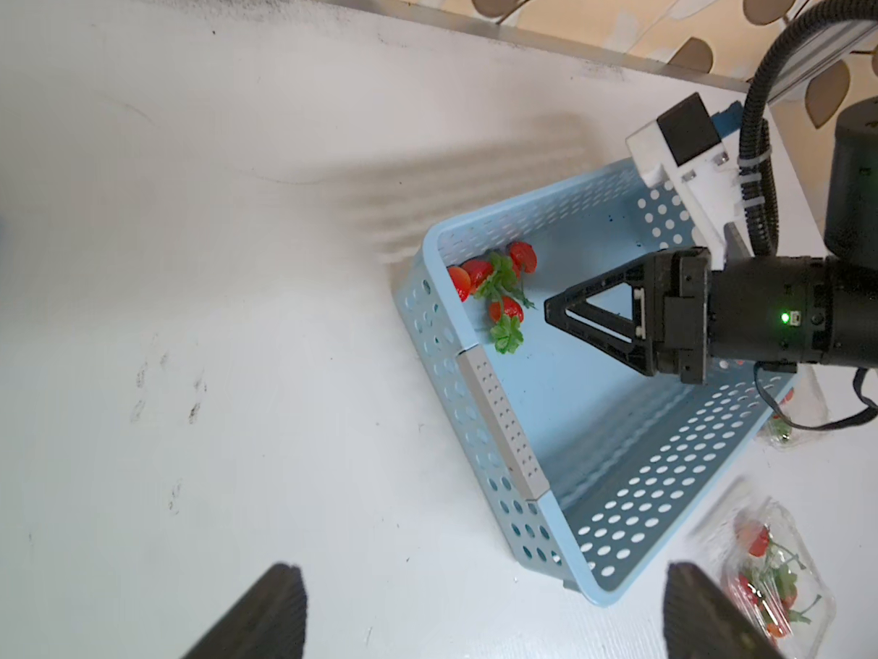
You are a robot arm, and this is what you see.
Query: Could you work out how far sideways the hand needs to shift to line up with the blue basket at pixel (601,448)? Use cm. Roughly is fine.
Result: 9 centimeters to the right.
Query: how far is the blue basket in front of gripper along the direction its pointing
Use cm. Roughly is fine.
Result: 23 centimeters.
